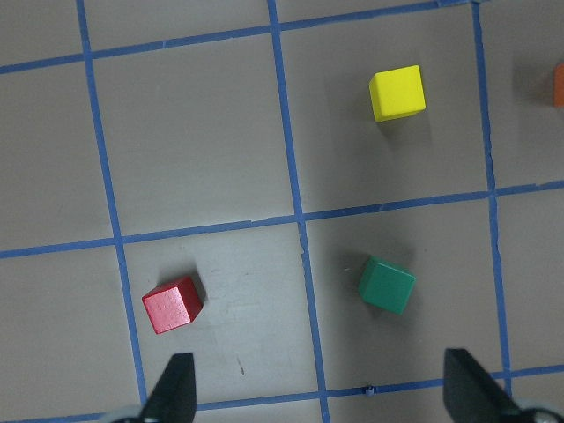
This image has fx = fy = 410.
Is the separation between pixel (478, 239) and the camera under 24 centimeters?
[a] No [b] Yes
[a]
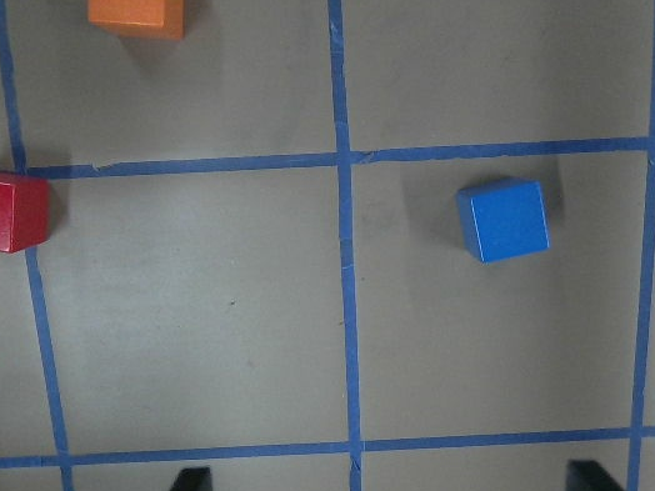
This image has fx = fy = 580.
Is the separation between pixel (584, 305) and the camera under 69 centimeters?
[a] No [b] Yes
[b]
